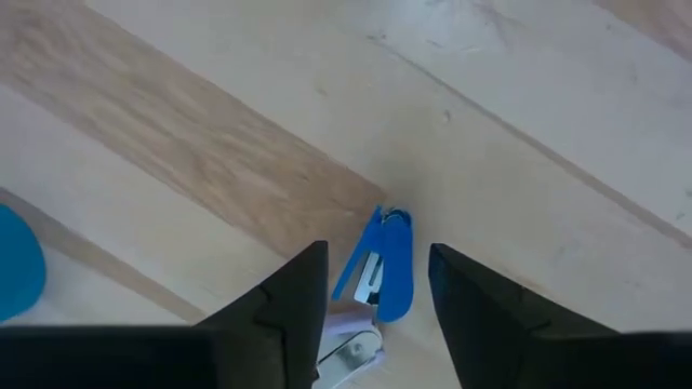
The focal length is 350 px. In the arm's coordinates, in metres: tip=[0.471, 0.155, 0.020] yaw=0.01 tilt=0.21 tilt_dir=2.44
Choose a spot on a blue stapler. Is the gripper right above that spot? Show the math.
Blue stapler: pixel (385, 243)
Going straight down, the gripper lands at: (383, 240)
Offset right in the picture ≈ 0.001 m
Offset up in the picture ≈ -0.001 m
Picture right, in the arm's axes = (cos(yaw), sin(yaw)) = (cos(0.01), sin(0.01)) = (1.000, 0.010)
Picture up, in the arm's axes = (-sin(yaw), cos(yaw)) = (-0.010, 1.000)
Move = offset right × picture right + offset up × picture up = 0.001 × (1.000, 0.010) + (-0.001) × (-0.010, 1.000) = (0.001, -0.001) m
Target = tip + move = (0.471, 0.155) + (0.001, -0.001) = (0.472, 0.154) m
Length of the move = √(0.001² + (-0.001)²) = 0.001 m
Lined up (within 0.02 m)? 0.001 < 0.02, so yes
